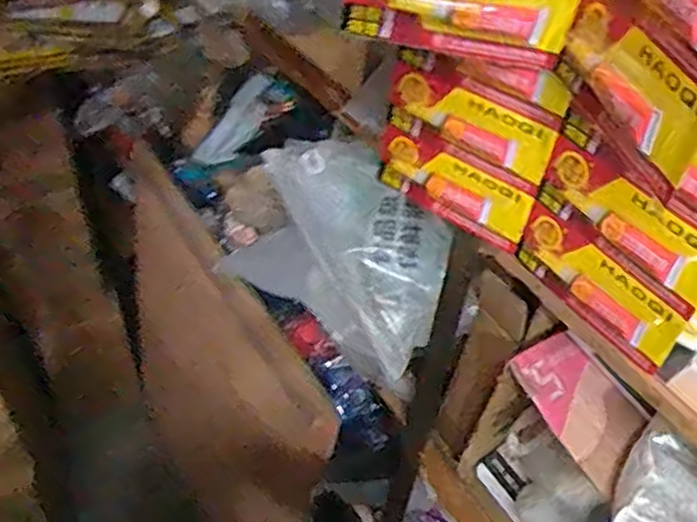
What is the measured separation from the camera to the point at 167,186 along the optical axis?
50.24 inches

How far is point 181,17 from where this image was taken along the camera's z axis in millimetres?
1063

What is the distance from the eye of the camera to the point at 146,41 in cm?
108.6

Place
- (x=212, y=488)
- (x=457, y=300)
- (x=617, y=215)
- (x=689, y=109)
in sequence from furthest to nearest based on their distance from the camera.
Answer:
(x=212, y=488)
(x=457, y=300)
(x=617, y=215)
(x=689, y=109)

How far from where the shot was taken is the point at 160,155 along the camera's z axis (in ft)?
4.048

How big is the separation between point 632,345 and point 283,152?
44.8cm

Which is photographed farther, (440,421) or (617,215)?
(440,421)

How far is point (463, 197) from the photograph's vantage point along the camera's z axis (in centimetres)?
47.1

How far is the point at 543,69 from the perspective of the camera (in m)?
0.379

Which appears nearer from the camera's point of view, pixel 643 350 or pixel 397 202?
pixel 643 350

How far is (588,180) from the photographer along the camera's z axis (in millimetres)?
392

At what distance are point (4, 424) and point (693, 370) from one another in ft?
3.379

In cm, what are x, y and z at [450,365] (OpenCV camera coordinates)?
(9.7, 9.9, 64.5)

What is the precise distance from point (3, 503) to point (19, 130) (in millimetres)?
640

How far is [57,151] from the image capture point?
1229 millimetres

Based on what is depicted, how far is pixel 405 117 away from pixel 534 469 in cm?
37.0

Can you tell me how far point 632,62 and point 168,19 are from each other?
902 millimetres

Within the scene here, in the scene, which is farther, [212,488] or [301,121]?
[212,488]

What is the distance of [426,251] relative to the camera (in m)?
0.687

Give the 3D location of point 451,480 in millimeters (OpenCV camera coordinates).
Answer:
(102, 218, 672)

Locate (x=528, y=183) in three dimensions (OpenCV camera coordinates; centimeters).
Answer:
(11.5, -4.9, 43.3)

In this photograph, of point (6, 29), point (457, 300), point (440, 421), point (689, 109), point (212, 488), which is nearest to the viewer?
point (689, 109)

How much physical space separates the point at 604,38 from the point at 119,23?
2.912 ft
